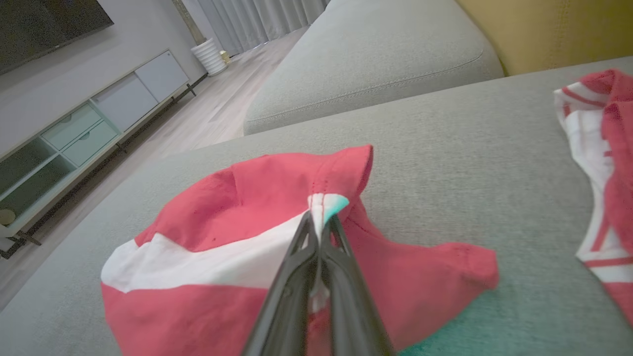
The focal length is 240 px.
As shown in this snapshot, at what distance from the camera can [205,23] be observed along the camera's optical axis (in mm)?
3313

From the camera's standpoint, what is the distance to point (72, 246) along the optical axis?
374mm

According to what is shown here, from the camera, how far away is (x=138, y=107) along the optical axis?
6.960ft

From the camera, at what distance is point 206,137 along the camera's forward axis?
5.314ft

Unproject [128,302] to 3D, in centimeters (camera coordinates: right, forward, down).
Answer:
(-10.5, 13.3, 5.9)

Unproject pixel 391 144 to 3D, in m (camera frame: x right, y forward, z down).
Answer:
(0.073, 0.236, -0.052)

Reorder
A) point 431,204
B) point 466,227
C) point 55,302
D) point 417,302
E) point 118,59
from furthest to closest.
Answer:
point 118,59 → point 55,302 → point 431,204 → point 466,227 → point 417,302

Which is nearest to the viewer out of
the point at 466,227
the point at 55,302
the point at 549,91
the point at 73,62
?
the point at 466,227

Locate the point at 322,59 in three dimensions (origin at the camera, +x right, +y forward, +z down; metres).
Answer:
(0.015, 0.572, -0.328)

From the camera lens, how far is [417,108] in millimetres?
281

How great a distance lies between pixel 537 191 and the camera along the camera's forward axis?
5.87 inches

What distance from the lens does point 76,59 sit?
77.58 inches

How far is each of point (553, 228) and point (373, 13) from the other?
79.0 cm

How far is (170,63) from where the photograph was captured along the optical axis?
2419mm

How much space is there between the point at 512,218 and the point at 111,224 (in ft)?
1.598

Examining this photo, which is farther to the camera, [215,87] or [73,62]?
[215,87]

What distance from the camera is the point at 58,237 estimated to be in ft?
4.707

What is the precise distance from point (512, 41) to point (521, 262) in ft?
1.520

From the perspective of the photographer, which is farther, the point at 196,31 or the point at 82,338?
the point at 196,31

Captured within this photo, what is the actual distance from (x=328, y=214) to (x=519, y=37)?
50.6cm

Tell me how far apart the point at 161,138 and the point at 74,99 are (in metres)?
0.806

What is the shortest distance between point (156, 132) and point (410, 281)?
268.4cm

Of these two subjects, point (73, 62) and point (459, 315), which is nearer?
point (459, 315)
